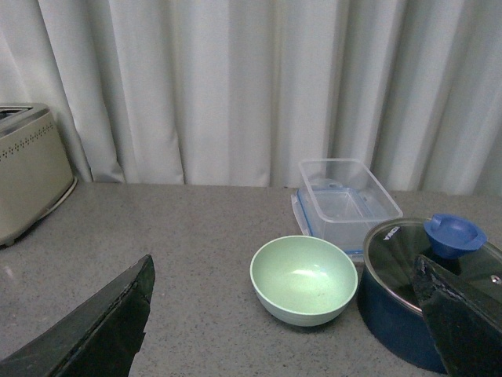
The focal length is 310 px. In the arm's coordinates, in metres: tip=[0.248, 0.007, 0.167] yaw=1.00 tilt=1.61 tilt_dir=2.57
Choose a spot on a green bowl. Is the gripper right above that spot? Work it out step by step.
Green bowl: at (303, 278)
Where the gripper would land: below the image
Gap right in the image ~ 0.059 m
Gap up in the image ~ 0.254 m
Image right, in the arm's axes = (cos(yaw), sin(yaw)) = (cos(1.00), sin(1.00)) = (0.540, 0.841)
Image up, in the arm's axes = (-sin(yaw), cos(yaw)) = (-0.841, 0.540)
Move = gap right * image right + gap up * image up = 0.059 * (0.540, 0.841) + 0.254 * (-0.841, 0.540) = (-0.182, 0.187) m
New position = tip + move = (0.248, 0.007) + (-0.182, 0.187) = (0.066, 0.194) m
Length of the move = sqrt((-0.182)**2 + 0.187**2) = 0.261 m
Lined up (within 0.02 m)? 0.261 >= 0.02, so no
